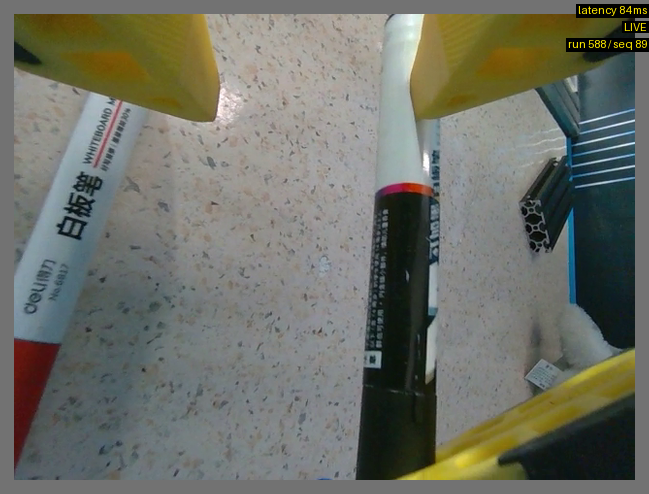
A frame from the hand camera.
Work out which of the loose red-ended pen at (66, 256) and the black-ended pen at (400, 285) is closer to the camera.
the black-ended pen

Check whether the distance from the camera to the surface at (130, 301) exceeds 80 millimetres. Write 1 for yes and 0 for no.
1

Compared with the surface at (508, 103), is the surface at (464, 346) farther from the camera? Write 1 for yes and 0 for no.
0

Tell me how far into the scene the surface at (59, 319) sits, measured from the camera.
99 millimetres

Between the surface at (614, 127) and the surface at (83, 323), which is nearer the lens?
the surface at (83, 323)

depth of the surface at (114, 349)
120 millimetres

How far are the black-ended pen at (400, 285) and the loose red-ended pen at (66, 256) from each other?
88 millimetres

